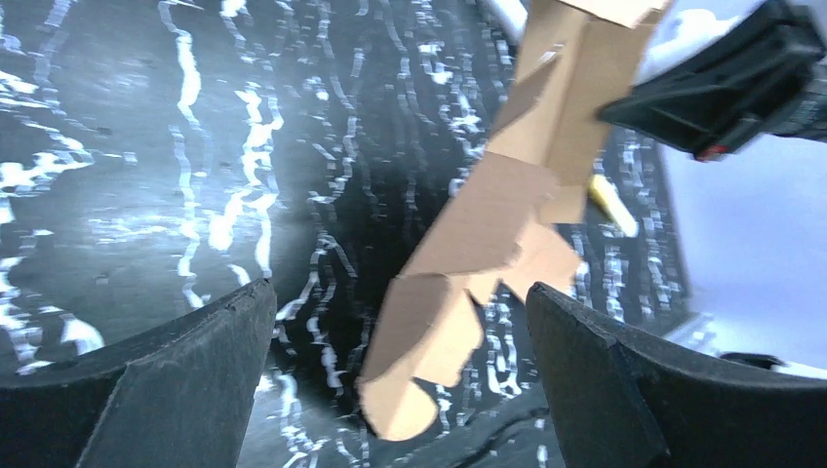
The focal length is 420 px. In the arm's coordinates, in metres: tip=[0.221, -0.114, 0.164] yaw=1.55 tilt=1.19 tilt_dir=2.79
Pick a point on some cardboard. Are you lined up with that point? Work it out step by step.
Cardboard: pixel (492, 243)
Going straight down, the gripper lands at: (248, 301)
Error right in the picture ≈ 0.057 m
Error up in the picture ≈ 0.023 m
Picture right, in the arm's axes = (cos(yaw), sin(yaw)) = (cos(1.55), sin(1.55)) = (0.021, 1.000)
Picture up, in the arm's axes = (-sin(yaw), cos(yaw)) = (-1.000, 0.021)
Move = error right · picture right + error up · picture up = 0.057 · (0.021, 1.000) + 0.023 · (-1.000, 0.021) = (-0.022, 0.057) m
New position = tip + move = (0.221, -0.114) + (-0.022, 0.057) = (0.199, -0.057) m
Distance to move = √((-0.022)² + 0.057²) = 0.061 m
Lined up (within 0.02 m)? 0.061 ≥ 0.02, so no
